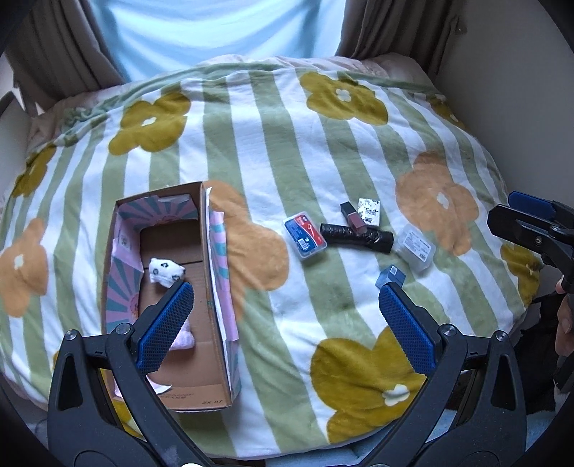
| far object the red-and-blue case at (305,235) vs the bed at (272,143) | The bed |
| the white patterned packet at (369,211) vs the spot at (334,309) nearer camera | The spot at (334,309) |
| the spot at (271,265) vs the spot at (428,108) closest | The spot at (271,265) |
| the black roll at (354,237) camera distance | 39.4 cm |
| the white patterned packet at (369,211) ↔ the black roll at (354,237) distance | 6.8 cm |
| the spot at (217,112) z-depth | 49.2 cm |
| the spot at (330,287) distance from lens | 36.2 cm |
